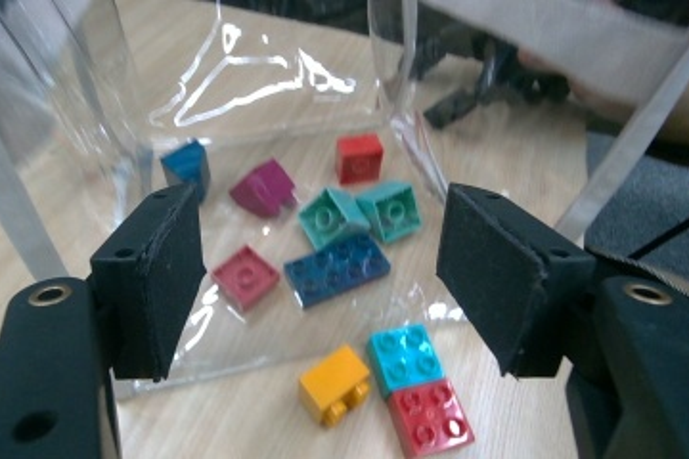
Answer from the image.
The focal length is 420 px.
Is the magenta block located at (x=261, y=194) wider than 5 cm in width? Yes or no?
no
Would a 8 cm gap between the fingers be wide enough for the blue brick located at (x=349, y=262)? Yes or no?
yes
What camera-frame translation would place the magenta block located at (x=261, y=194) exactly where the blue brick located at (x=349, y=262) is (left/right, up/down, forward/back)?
right by 5.9 cm, down by 4.6 cm and back by 2.3 cm
